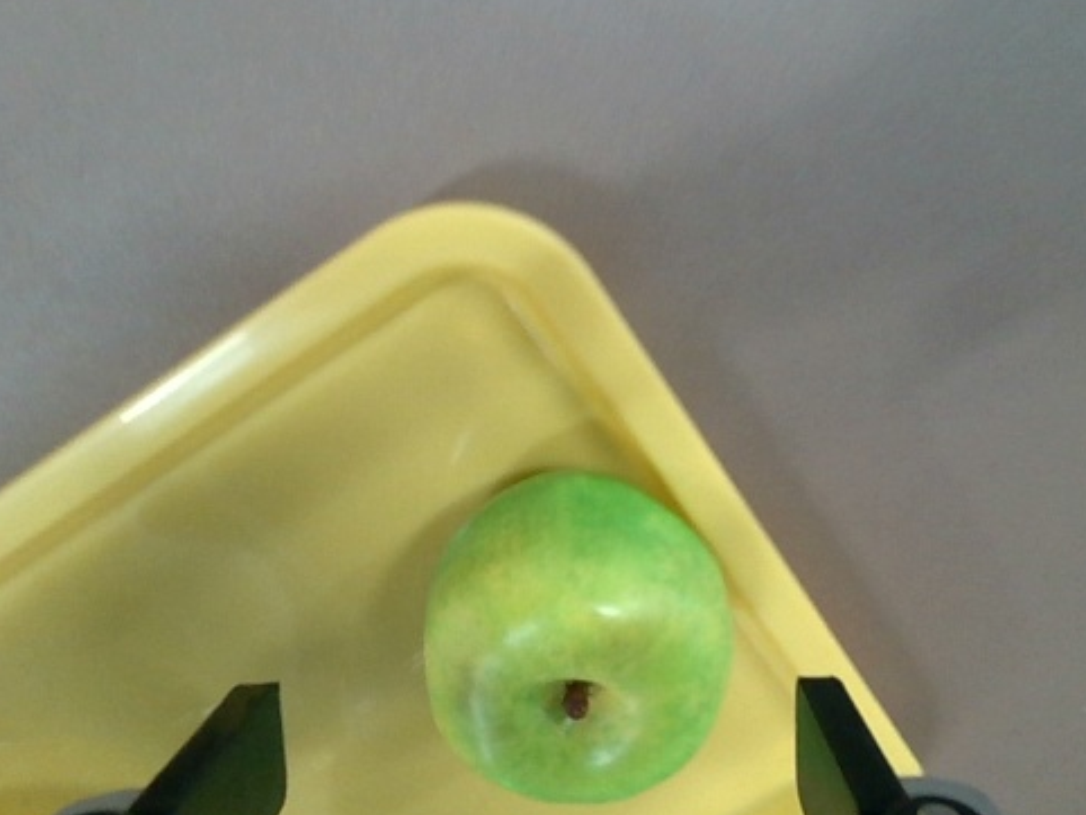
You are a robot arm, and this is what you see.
Suppose a toy car drives from the tray @ (x=248, y=523) straight to the photo's right side. Does it have to cross the middle of the photo? -> yes
To set a sponge in the same half of the image as the part of the tray @ (x=248, y=523), should the robot put it in the right or left half? -> left
